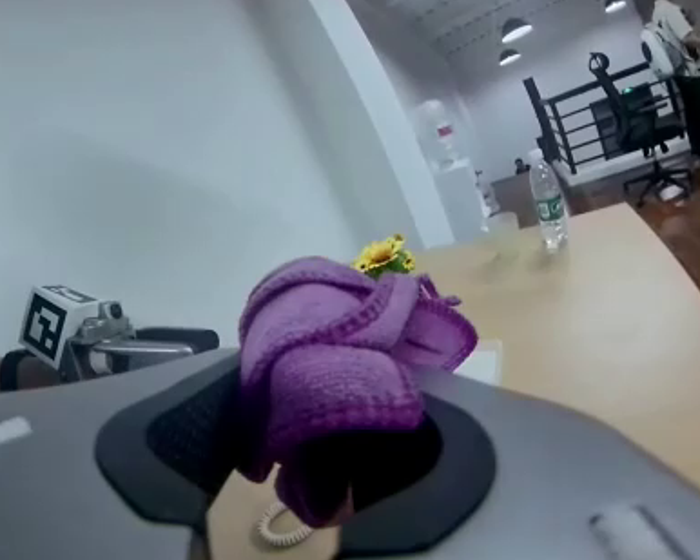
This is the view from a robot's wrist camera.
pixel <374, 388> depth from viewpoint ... 71mm
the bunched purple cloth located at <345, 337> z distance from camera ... 83mm
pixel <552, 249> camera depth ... 618mm
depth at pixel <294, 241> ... 1003mm
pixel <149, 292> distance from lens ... 586mm
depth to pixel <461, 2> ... 2917mm
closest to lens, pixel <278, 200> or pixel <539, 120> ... Pixel <278, 200>
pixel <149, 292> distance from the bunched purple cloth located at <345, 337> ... 707mm
